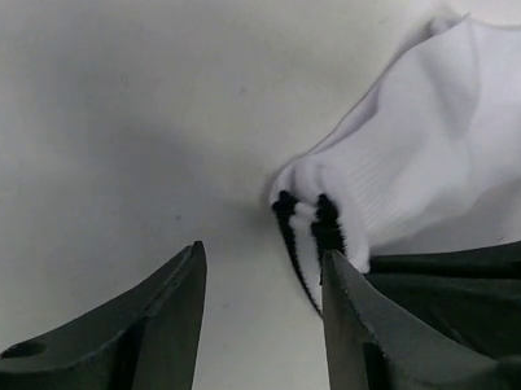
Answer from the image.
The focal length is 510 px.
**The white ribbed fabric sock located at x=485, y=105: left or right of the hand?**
right

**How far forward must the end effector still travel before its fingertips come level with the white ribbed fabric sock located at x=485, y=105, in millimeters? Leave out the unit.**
103

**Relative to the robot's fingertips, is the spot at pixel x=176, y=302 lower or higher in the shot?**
lower

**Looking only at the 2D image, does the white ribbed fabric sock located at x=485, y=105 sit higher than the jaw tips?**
yes

